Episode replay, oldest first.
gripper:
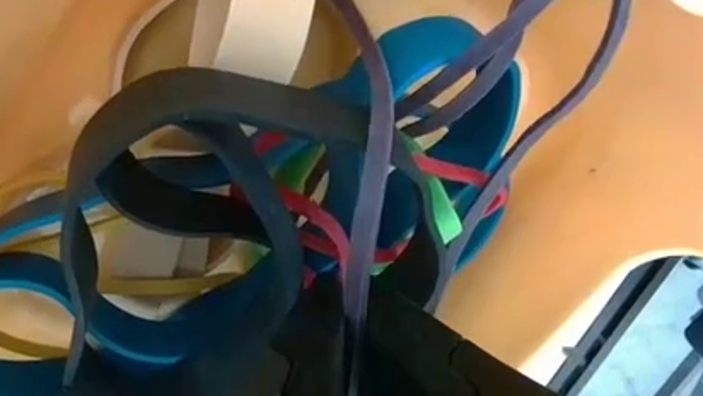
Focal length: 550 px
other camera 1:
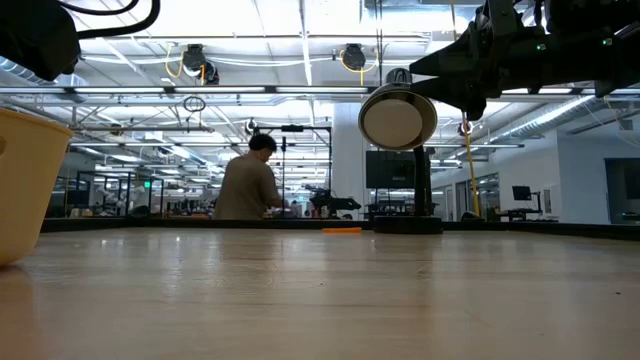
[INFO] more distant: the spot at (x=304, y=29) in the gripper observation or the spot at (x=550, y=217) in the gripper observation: spot at (x=550, y=217) in the gripper observation
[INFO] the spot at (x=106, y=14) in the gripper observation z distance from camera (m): 0.118
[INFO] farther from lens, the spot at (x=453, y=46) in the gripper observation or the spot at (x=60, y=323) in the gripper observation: spot at (x=60, y=323) in the gripper observation
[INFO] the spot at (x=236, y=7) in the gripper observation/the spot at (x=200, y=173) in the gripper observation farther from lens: spot at (x=200, y=173) in the gripper observation
